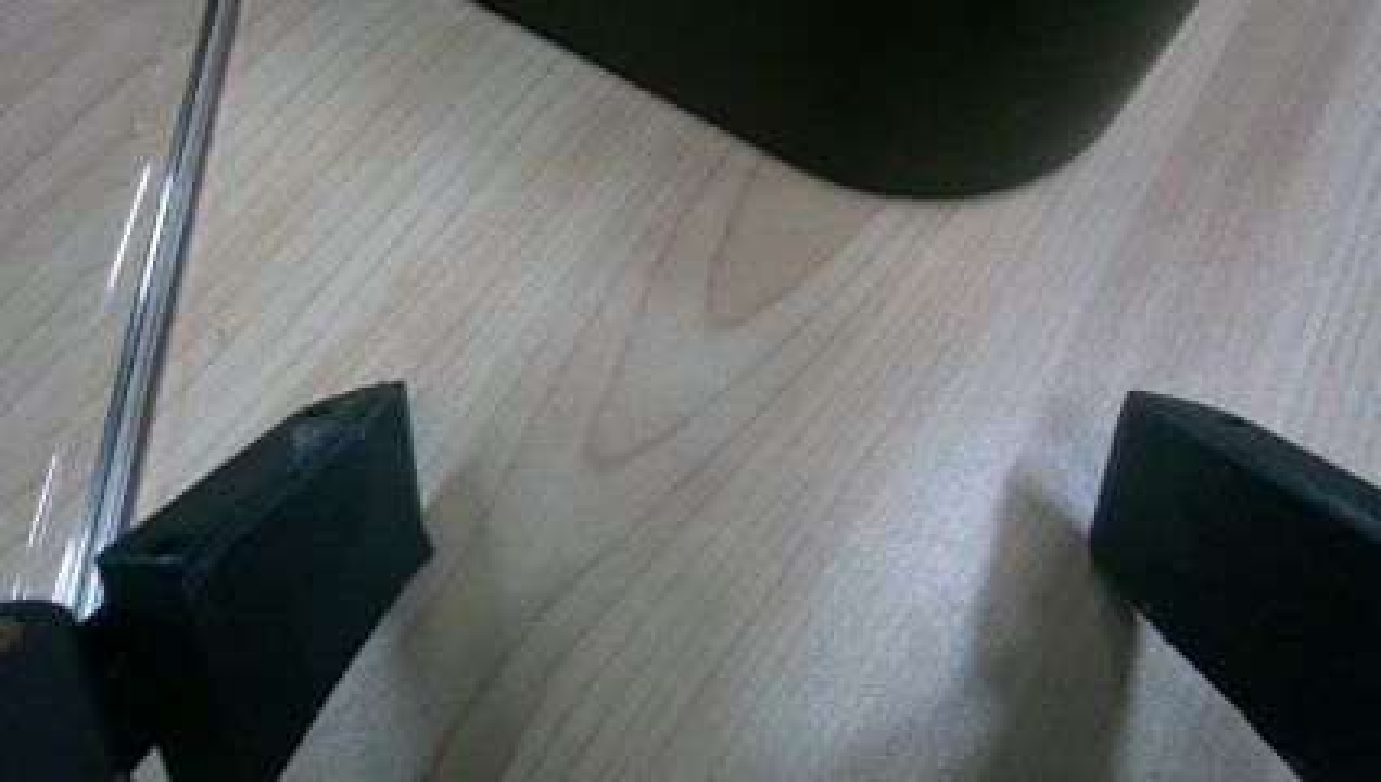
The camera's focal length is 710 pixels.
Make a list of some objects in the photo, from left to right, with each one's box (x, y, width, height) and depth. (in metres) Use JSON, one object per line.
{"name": "clear plastic rod", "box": [55, 0, 186, 619], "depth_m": 0.097}
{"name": "black plastic container", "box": [482, 0, 713, 196], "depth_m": 0.103}

